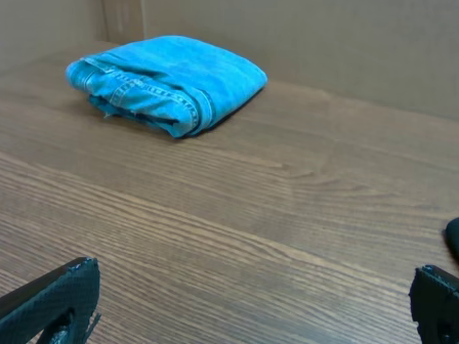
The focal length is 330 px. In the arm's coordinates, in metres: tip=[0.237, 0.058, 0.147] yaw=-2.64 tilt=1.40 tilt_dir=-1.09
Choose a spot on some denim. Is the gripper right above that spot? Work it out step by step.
Denim: pixel (167, 81)
Going straight down, the gripper lands: below the picture
Error right in the picture ≈ -0.108 m
Error up in the picture ≈ 0.349 m
Picture right, in the arm's axes = (cos(yaw), sin(yaw)) = (cos(-2.64), sin(-2.64)) = (-0.877, -0.481)
Picture up, in the arm's axes = (-sin(yaw), cos(yaw)) = (0.481, -0.877)
Move = error right × picture right + error up × picture up = -0.108 × (-0.877, -0.481) + 0.349 × (0.481, -0.877) = (0.263, -0.254) m
New position = tip + move = (0.237, 0.058) + (0.263, -0.254) = (0.500, -0.196) m
Length of the move = √(0.263² + (-0.254)²) = 0.366 m
Lined up (within 0.02 m)? 0.366 ≥ 0.02, so no
